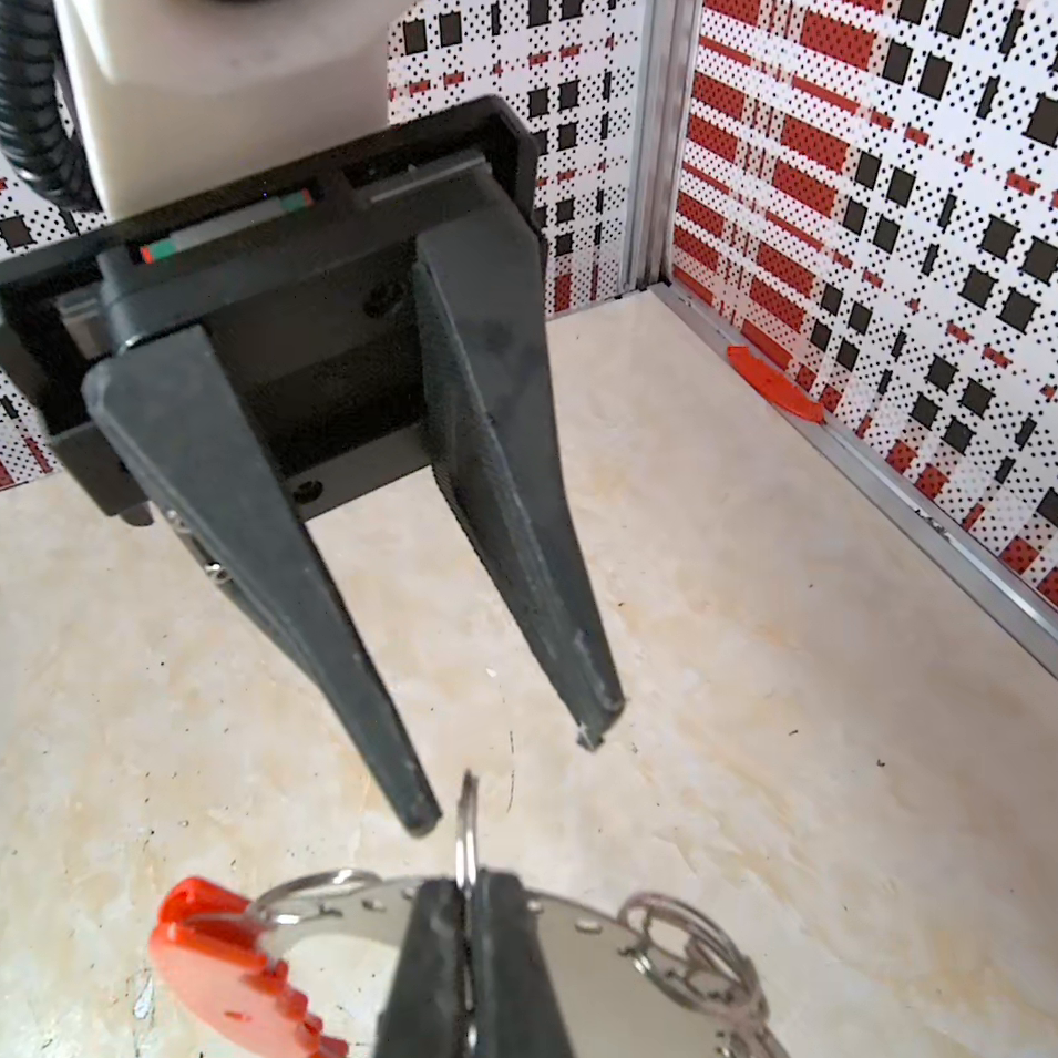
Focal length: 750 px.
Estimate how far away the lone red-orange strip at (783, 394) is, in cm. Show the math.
Physical size ≈ 10.9 cm
Opposite edges: (728, 345), (815, 422)
Size in the image = √((815 - 728)² + (422 - 345)²) = 116 px
Distance = focal length × physical size / size in the image = 750 × 10.9 / 116 = 70.5 cm
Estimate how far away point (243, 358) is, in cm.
12.8
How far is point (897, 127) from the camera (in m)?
0.516
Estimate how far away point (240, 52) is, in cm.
8.1
